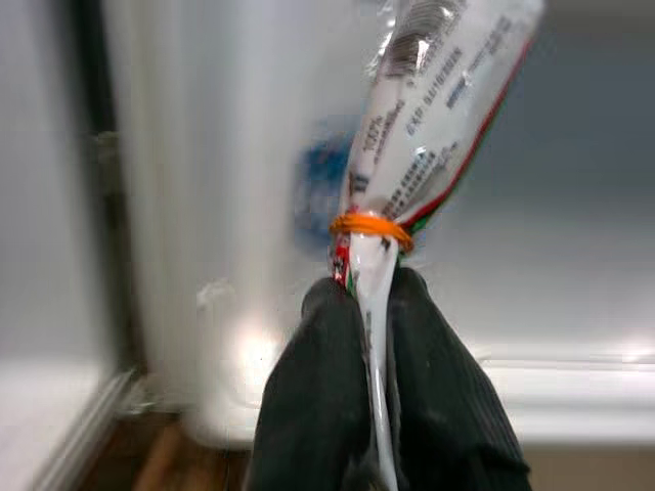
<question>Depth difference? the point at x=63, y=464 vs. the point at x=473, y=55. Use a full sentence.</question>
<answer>The distance from the camera to the point at x=63, y=464 exceeds that to the point at x=473, y=55 by 169 millimeters.</answer>
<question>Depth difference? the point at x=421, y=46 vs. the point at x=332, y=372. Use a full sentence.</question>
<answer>The distance from the camera to the point at x=421, y=46 exceeds that to the point at x=332, y=372 by 20 millimeters.</answer>
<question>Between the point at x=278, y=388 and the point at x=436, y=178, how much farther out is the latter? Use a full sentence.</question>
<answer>The additional distance from the camera to the point at x=436, y=178, beyond the point at x=278, y=388, is 20 millimeters.</answer>
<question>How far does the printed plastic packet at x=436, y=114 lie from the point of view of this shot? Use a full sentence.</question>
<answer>The range from the camera to the printed plastic packet at x=436, y=114 is 80 millimeters.</answer>
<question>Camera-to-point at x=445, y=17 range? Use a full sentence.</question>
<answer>The point at x=445, y=17 has a depth from the camera of 79 millimeters.</answer>
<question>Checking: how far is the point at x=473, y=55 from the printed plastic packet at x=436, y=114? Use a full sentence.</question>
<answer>In the real scene, the point at x=473, y=55 and the printed plastic packet at x=436, y=114 are separated by 13 millimeters, point to point.</answer>
